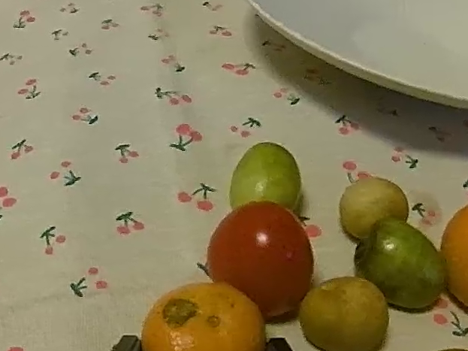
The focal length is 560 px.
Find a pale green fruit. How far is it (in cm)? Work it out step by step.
Location: (264, 176)
Endpoints: (232, 173), (301, 181)
Size in pixels = √((301 - 232)² + (181 - 173)²) = 69 px
Real size ≈ 2.7 cm
Depth = focal length · real size / size in pixels = 560 · 2.7 / 69 = 21.9 cm
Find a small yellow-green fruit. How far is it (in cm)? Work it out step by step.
Location: (343, 316)
Endpoints: (298, 318), (388, 318)
Size in pixels = 388 - 298 = 90 px
Real size ≈ 2.9 cm
Depth = focal length · real size / size in pixels = 560 · 2.9 / 90 = 18.0 cm
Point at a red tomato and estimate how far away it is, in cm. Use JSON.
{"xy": [262, 257], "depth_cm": 17.3}
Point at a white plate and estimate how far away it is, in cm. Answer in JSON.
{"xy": [406, 29], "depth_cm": 33.2}
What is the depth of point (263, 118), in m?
0.265
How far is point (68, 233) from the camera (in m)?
0.209
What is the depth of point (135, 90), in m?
0.271
